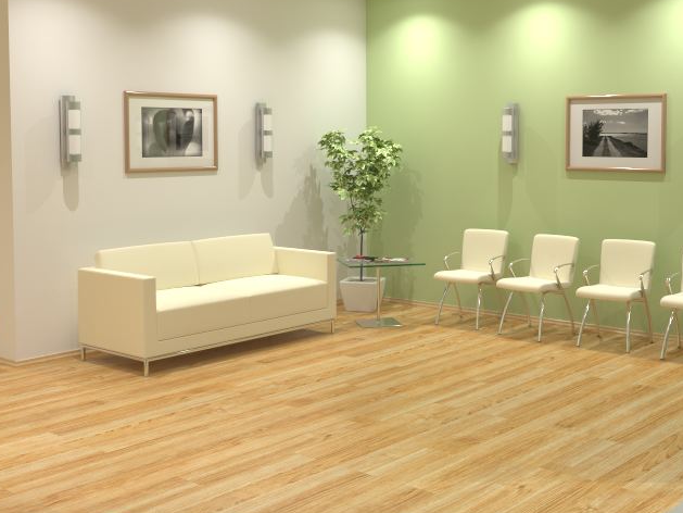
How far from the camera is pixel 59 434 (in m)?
6.06

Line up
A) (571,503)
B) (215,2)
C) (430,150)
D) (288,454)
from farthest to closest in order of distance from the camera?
(430,150)
(215,2)
(288,454)
(571,503)

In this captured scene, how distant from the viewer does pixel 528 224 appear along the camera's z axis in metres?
9.25

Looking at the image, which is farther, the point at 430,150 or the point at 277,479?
the point at 430,150

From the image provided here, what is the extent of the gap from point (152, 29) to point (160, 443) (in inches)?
160

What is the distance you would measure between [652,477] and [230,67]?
224 inches

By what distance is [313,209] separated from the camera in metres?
10.1

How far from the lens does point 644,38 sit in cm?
823

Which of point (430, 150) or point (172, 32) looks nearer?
point (172, 32)

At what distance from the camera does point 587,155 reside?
8.73 m

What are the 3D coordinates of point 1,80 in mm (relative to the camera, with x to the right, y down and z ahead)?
(-2620, -1364, 7637)

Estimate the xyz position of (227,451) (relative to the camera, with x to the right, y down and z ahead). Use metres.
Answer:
(-0.64, 1.11, 5.65)

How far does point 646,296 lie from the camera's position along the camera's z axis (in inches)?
333

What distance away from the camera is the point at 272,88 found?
31.2ft

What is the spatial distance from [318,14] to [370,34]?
0.76 m

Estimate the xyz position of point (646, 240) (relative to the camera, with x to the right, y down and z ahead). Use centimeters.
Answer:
(272, -14, 842)

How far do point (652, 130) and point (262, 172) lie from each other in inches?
147

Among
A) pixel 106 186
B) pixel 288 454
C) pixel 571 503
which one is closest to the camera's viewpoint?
pixel 571 503

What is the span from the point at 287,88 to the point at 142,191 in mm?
1974

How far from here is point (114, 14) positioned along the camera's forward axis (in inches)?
321

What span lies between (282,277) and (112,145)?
1.88 m

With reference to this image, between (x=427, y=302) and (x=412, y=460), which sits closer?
(x=412, y=460)

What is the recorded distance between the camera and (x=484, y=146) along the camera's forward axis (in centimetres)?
951
